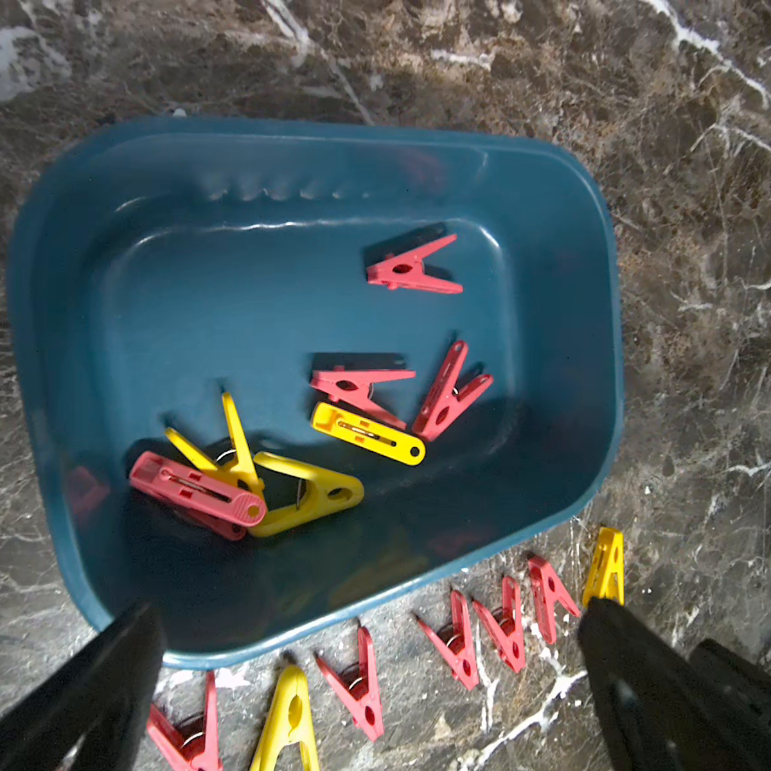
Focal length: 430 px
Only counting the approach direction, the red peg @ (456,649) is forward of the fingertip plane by 4 inches.
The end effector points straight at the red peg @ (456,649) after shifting 2 inches to the right and 7 inches down.
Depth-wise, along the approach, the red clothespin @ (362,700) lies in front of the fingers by 3 inches.
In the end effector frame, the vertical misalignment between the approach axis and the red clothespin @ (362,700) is 6 inches down.
